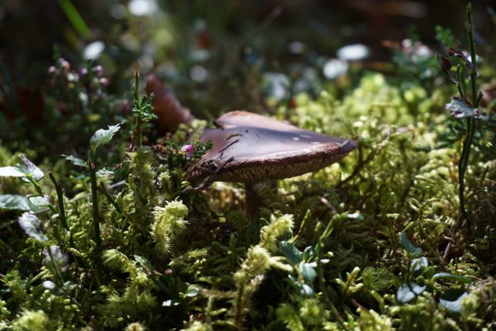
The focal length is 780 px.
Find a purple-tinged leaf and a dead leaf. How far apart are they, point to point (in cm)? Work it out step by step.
Purple-tinged leaf: at (464, 109), depth ~ 25.5 cm
Dead leaf: at (166, 105), depth ~ 36.2 cm
Offset across the image ~ 11.3 cm
Depth offset = 36.2 - 25.5 = 10.7 cm
Total distance = sqrt(offset across the image**2 + depth offset**2) = sqrt(11.3**2 + 10.7**2) = 15.6 cm
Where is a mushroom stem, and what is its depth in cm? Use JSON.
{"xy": [255, 198], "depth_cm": 30.6}
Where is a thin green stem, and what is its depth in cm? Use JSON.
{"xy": [470, 121], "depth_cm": 27.7}
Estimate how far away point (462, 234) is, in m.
0.303
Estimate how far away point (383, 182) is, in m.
0.323
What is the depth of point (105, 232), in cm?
29.1
